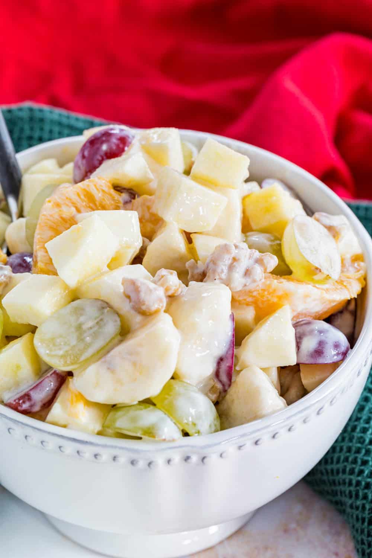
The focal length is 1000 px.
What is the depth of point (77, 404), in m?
0.261
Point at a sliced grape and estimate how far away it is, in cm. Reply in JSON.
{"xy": [76, 333], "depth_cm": 27.1}
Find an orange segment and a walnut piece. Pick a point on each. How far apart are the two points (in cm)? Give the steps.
Orange segment: at (304, 294), depth: about 29.1 cm
Walnut piece: at (233, 266), depth: about 28.4 cm
Difference in the image plane: about 2.2 cm
Depth difference = 29.1 - 28.4 = 0.7 cm
Distance = sqrt(difference in the image plane^2 + depth difference^2) = sqrt(2.2^2 + 0.7^2) = 2.3 cm
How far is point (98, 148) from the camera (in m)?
0.330
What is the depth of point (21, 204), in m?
0.357
